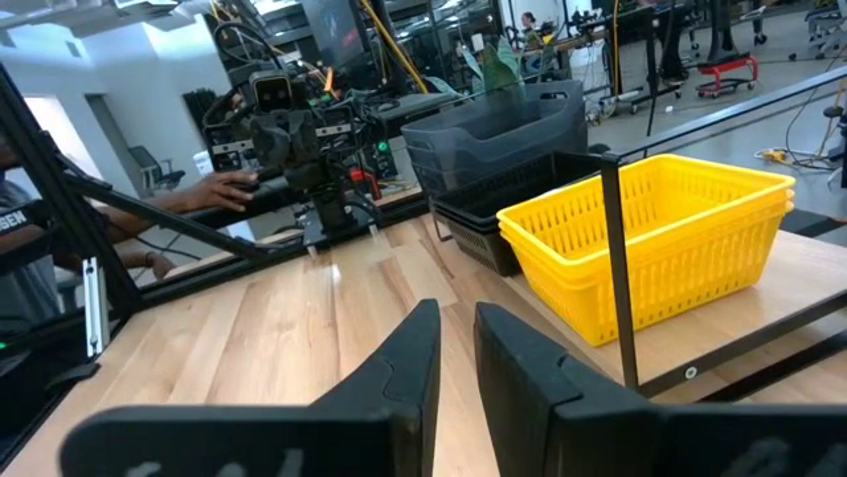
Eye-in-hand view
How long is a straight line from the fingertips to the yellow basket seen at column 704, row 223? Answer in a sentence. The yellow basket is 9.9 inches away.
